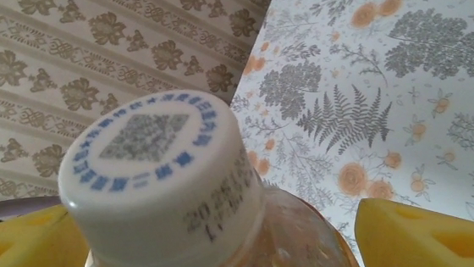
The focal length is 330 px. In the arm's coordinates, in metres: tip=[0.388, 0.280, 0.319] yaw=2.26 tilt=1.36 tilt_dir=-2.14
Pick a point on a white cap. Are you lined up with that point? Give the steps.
White cap: at (161, 189)
Where the gripper would land if it went straight down: below the image
Gap right in the image ~ 0.024 m
Gap up in the image ~ -0.010 m, after correcting for the viewing angle (in raw pixels, the point is above the landing spot)
Image right, in the arm's axes = (cos(yaw), sin(yaw)) = (cos(2.26), sin(2.26)) = (-0.636, 0.772)
Image up, in the arm's axes = (-sin(yaw), cos(yaw)) = (-0.772, -0.636)
Move = gap right * image right + gap up * image up = 0.024 * (-0.636, 0.772) + (-0.010) * (-0.772, -0.636) = (-0.008, 0.025) m
Goal = tip + move = (0.388, 0.280) + (-0.008, 0.025) = (0.380, 0.305) m
Length of the move = sqrt((-0.008)**2 + 0.025**2) = 0.026 m
Lined up (within 0.02 m)? 0.026 >= 0.02, so no
